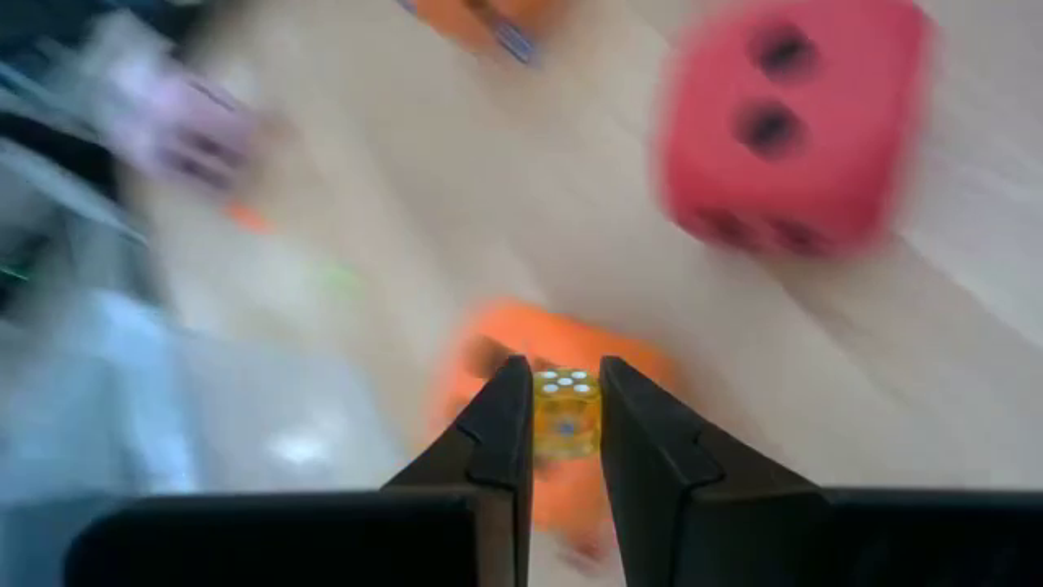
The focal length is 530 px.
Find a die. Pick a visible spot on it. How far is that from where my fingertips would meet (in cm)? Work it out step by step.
Where the fingertips would meet: at (571, 382), depth ≈ 10.9 cm
Die: at (794, 87), depth ≈ 17.5 cm
Ahead = object depth - fingertip depth = 17.5 - 10.9 = 6.6 cm
Right of the fingertips ≈ 8.1 cm
Down from the fingertips ≈ -8.6 cm
Straight-line distance = √(ahead² + right² + down²) = √(6.6² + 8.1² + (-8.6)²) = 13.5 cm
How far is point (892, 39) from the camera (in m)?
0.162
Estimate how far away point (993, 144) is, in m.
0.208
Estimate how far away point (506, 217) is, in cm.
32.7
